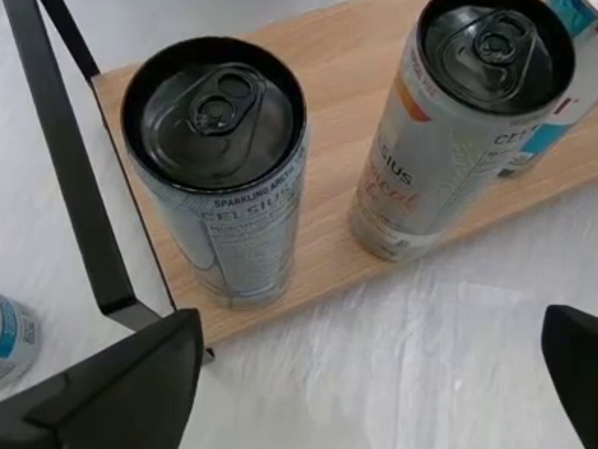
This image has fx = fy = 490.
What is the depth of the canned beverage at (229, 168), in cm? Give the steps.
Actual size ≈ 5.0 cm
Endpoints: (159, 206), (305, 128)
Size in the image = √((305 − 159)² + (206 − 128)²) = 166 px
Distance from the camera = focal length × actual size / size in the image = 490 × 5.0 / 166 = 14.8 cm
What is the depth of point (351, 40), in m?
0.347
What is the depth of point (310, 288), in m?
0.289
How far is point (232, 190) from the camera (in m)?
0.139
